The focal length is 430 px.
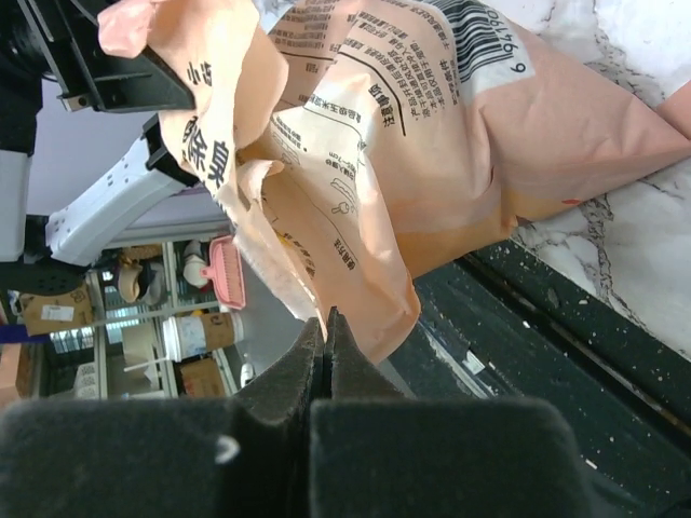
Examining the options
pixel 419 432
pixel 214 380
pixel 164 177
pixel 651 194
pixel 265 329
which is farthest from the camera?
pixel 214 380

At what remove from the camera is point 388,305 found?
0.529ft

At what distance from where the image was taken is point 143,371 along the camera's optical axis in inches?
94.90

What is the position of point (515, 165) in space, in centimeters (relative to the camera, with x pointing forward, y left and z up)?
(16.2, -6.4, 3.7)

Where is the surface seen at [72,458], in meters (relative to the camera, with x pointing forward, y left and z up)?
(0.031, 0.020, -0.015)

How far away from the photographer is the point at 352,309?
0.511ft

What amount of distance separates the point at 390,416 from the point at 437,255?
0.162m

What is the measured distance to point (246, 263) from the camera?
78.0cm

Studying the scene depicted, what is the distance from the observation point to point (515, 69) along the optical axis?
15.4 cm

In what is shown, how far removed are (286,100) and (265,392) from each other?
0.140 m

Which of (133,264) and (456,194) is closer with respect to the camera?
(456,194)

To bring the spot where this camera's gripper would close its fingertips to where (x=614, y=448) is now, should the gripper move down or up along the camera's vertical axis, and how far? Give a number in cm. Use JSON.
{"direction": "down", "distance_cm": 6.9}

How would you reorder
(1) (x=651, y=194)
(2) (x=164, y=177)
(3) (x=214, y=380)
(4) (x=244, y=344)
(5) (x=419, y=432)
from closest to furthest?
(5) (x=419, y=432), (1) (x=651, y=194), (2) (x=164, y=177), (4) (x=244, y=344), (3) (x=214, y=380)

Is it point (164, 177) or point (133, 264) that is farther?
point (133, 264)

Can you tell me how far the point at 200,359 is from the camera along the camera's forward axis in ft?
8.105

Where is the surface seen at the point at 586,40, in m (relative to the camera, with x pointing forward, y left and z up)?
(0.181, -0.103, 0.095)

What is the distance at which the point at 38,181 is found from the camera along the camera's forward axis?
2.252 feet

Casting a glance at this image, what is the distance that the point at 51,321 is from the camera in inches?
81.92

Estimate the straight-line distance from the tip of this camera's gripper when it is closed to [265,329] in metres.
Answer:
0.603

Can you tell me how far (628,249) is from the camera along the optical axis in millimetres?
178

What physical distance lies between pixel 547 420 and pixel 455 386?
27.6 centimetres

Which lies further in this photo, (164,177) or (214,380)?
(214,380)

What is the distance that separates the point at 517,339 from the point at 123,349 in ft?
8.790

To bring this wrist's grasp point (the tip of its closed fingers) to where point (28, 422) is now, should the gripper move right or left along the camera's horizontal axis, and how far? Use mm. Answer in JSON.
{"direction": "left", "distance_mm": 19}

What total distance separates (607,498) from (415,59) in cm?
21.9

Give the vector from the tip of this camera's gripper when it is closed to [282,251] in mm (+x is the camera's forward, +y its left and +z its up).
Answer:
(2, 17, 23)

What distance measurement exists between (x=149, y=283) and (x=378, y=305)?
2.491 metres
